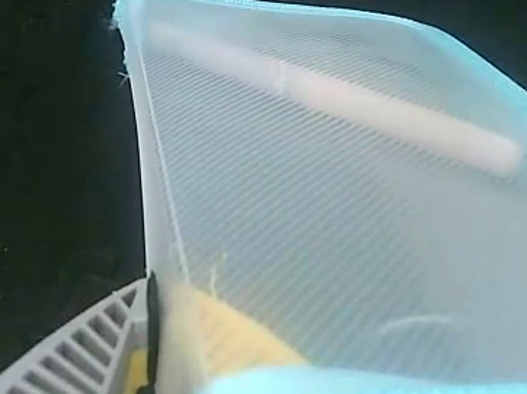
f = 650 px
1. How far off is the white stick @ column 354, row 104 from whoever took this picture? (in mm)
Depth: 258 millimeters.
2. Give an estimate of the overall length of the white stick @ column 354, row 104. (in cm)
Estimated 15.4 centimeters.
